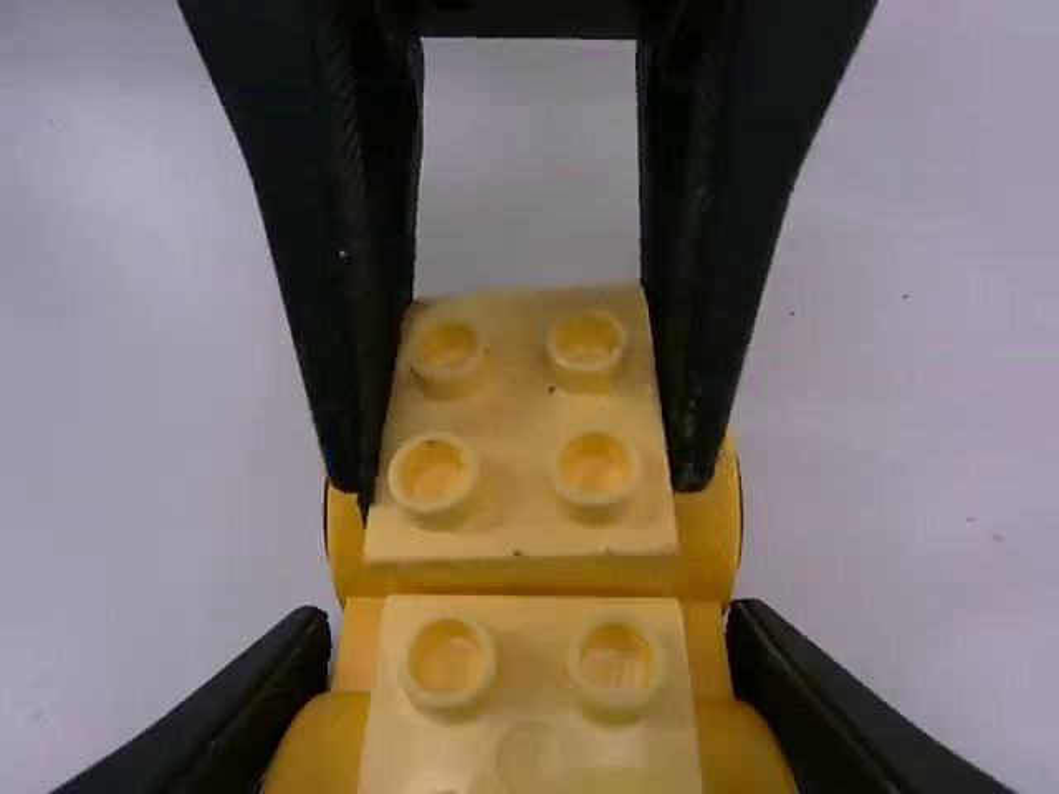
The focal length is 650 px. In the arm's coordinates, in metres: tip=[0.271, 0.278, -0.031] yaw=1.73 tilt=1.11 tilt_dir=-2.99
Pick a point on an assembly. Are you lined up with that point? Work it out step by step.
Assembly: pixel (522, 571)
Going straight down, the gripper lands at: (536, 642)
Error right in the image ~ -0.002 m
Error up in the image ~ -0.004 m
Image right, in the arm's axes = (cos(yaw), sin(yaw)) = (cos(1.73), sin(1.73)) = (-0.159, 0.987)
Image up, in the arm's axes = (-sin(yaw), cos(yaw)) = (-0.987, -0.159)
Move = error right * image right + error up * image up = -0.002 * (-0.159, 0.987) + (-0.004) * (-0.987, -0.159) = (0.004, -0.001) m
New position = tip + move = (0.271, 0.278) + (0.004, -0.001) = (0.275, 0.277) m
Length of the move = sqrt(0.004**2 + (-0.001)**2) = 0.004 m
Lined up (within 0.02 m)? 0.004 < 0.02, so yes
